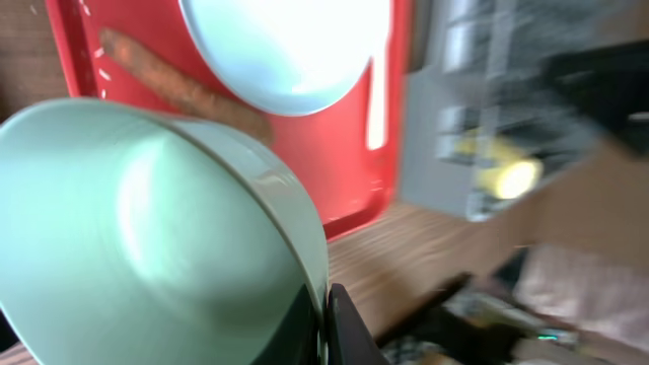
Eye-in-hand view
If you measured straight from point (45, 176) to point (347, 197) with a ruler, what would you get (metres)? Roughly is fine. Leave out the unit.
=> 0.29
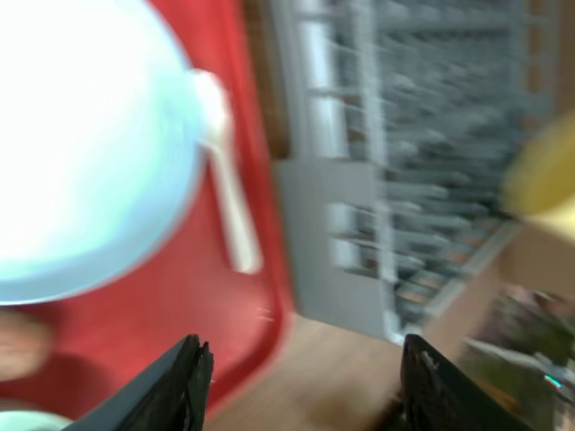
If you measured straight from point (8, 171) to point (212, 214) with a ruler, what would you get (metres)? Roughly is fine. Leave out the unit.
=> 0.13
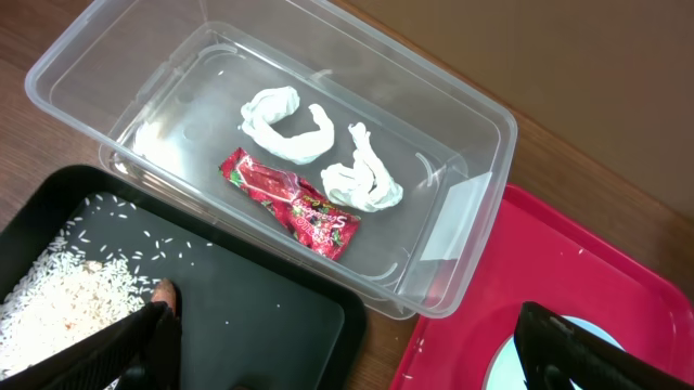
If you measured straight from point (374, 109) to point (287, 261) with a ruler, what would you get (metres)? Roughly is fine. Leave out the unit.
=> 0.18
